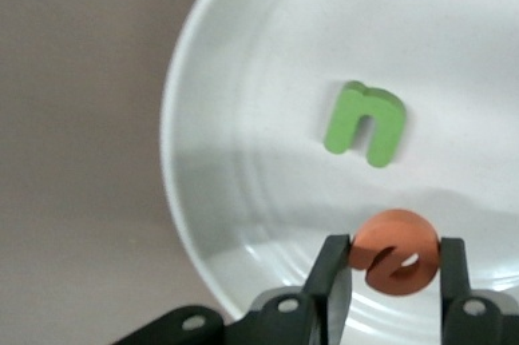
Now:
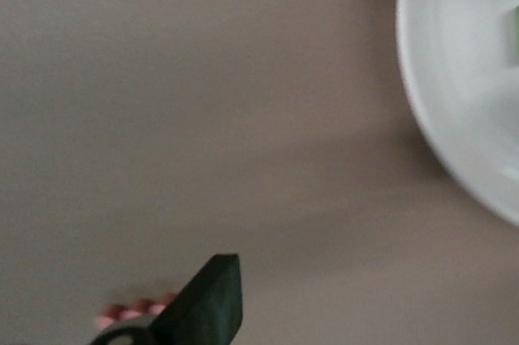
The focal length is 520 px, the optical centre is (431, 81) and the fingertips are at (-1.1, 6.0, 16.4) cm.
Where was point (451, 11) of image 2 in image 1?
[271, 49]
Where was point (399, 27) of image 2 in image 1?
[182, 38]
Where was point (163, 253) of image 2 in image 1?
out of view
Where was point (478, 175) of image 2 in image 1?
[207, 235]
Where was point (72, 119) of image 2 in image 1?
out of view
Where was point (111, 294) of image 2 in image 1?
out of view
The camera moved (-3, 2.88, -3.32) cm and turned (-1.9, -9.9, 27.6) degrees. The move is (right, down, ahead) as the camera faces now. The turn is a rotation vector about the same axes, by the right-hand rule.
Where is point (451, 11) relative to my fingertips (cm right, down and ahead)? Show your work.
Same point in image 1: (271, 49)
Lens distortion: small
Corrected for the turn = (271, 49) rotated by (1.9, 9.9, -27.6) degrees = (361, 88)
Parallax in x = 361 - 451 = -90 px
Pixels from centre = 361 - 431 = -70 px
Depth = (focal length · move right - pixels from centre · move ahead) / parallax = (520 · (-3) - (-70) · (-3.32)) / (-90) = (-1560 - 232.4) / (-90) = -1792.4 / (-90) = 19.9 cm
Right of the camera = (x - centre x) · depth / focal length = (451 - 431) · 19.9 / 520 = 0.8 cm
Down from the camera = (y - centre y) · depth / focal length = (11 - 81) · 19.9 / 520 = -2.7 cm
From the fingertips = (right, down, depth) - fingertips = (0.8, -2.7, 19.9) - (-1.1, 6.0, 16.4) = (1.9, -8.7, 3.5) cm
Between the fingers? no
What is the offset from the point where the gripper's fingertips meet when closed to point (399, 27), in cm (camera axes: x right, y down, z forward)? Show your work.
Same point in image 1: (182, 38)
Lens distortion: small
Corrected for the turn = (182, 38) rotated by (1.9, 9.9, -27.6) degrees = (286, 117)
Parallax in x = 286 - 399 = -113 px
Pixels from centre = 286 - 431 = -145 px
Depth = (focal length · move right - pixels from centre · move ahead) / parallax = (520 · (-3) - (-145) · (-3.32)) / (-113) = (-1560 - 481.4) / (-113) = -2041.4 / (-113) = 18.1 cm
Right of the camera = (x - centre x) · depth / focal length = (399 - 431) · 18.1 / 520 = -1.1 cm
Down from the camera = (y - centre y) · depth / focal length = (27 - 81) · 18.1 / 520 = -1.9 cm
From the fingertips = (right, down, depth) - fingertips = (-1.1, -1.9, 18.1) - (-1.1, 6.0, 16.4) = (0.0, -7.9, 1.7) cm
Between the fingers? no
